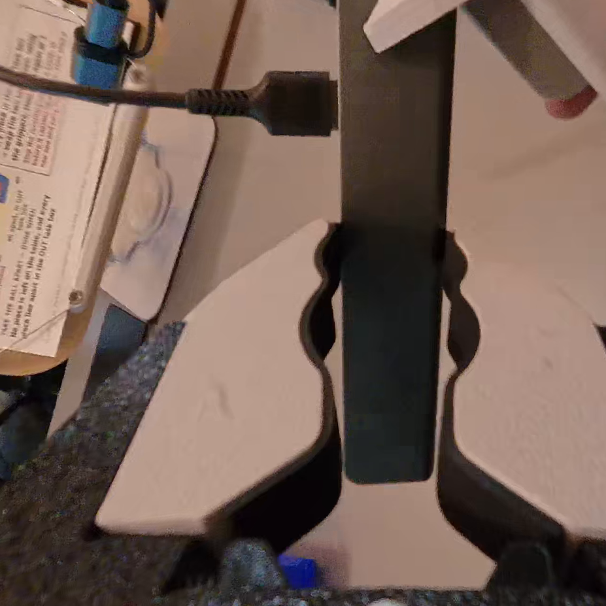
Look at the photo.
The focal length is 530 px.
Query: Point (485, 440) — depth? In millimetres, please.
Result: 70 mm
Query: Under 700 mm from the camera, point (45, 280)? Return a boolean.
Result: True
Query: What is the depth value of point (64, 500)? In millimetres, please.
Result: 72 mm
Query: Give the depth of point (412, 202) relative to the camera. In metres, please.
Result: 0.124 m
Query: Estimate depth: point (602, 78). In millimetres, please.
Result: 103 mm
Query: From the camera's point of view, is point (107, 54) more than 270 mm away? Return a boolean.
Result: False
